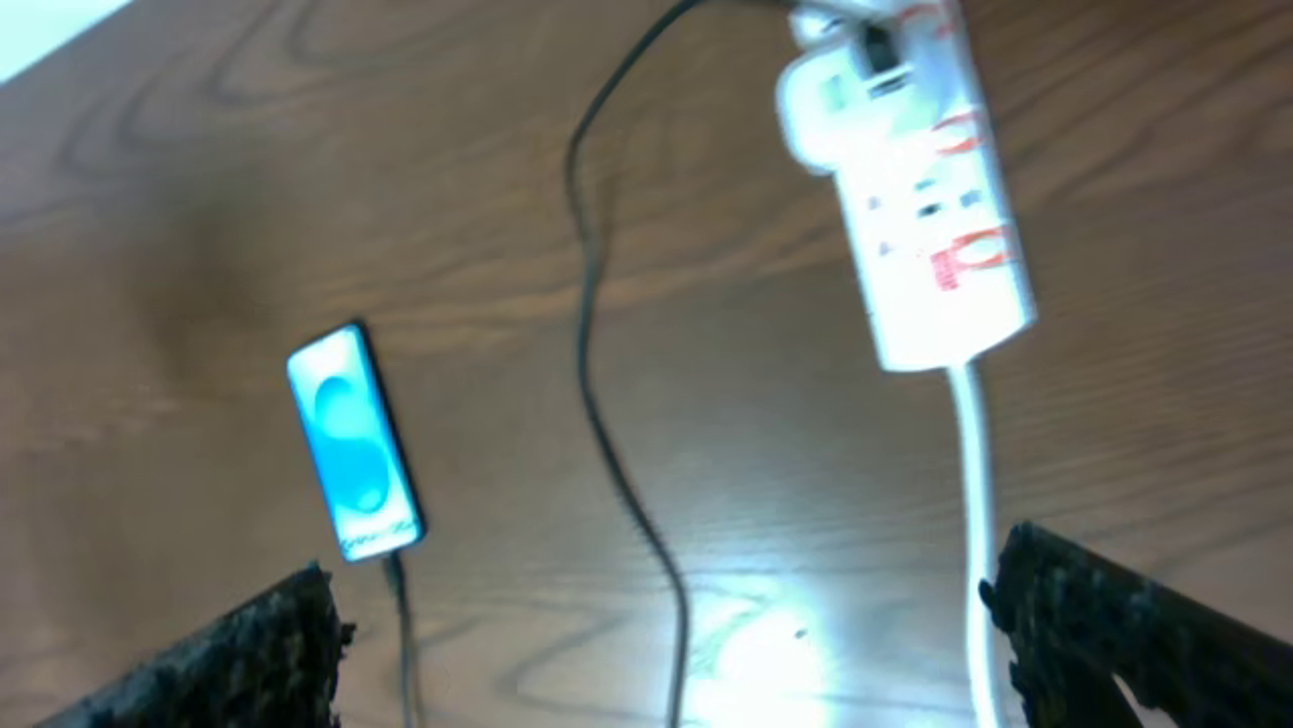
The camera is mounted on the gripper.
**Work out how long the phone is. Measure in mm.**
157 millimeters

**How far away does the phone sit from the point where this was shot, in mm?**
463 millimeters

